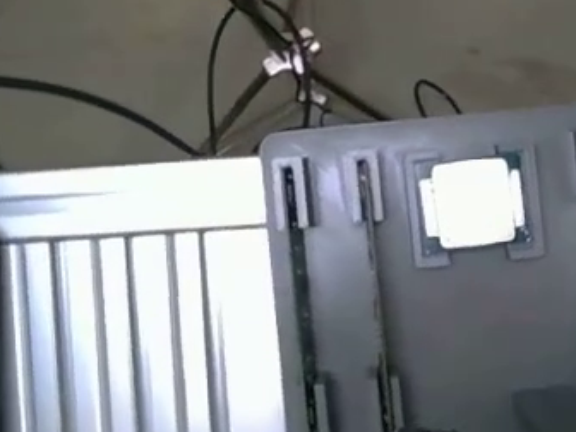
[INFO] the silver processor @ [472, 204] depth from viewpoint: 32.3 centimetres.
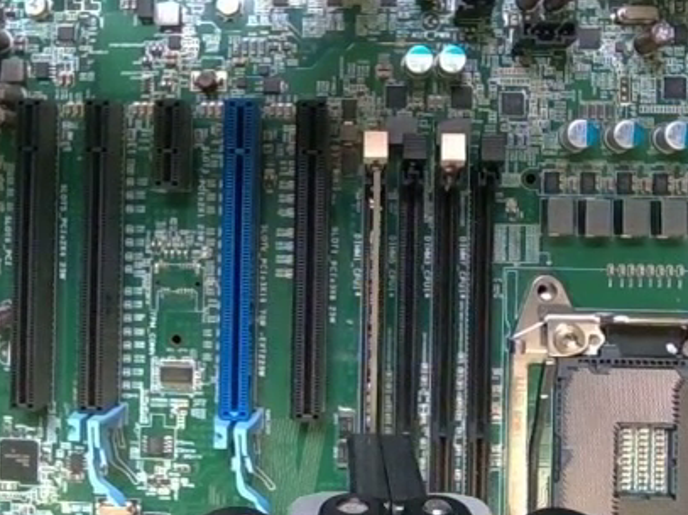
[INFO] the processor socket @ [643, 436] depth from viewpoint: 19.4 centimetres.
